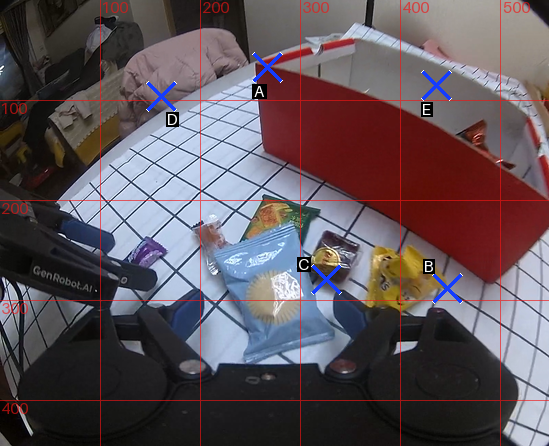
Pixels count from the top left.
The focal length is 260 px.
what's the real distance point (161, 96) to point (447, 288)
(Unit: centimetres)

About 98.5 centimeters.

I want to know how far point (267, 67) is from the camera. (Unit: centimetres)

It's roughly 18.8 centimeters from the lens.

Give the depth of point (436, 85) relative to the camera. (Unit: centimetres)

Looks like 24.7 centimeters.

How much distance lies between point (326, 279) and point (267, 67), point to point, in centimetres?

Around 18.0 centimeters.

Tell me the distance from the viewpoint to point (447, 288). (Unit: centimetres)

17.2 centimeters from the camera.

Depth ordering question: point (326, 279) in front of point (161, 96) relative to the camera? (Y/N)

Y

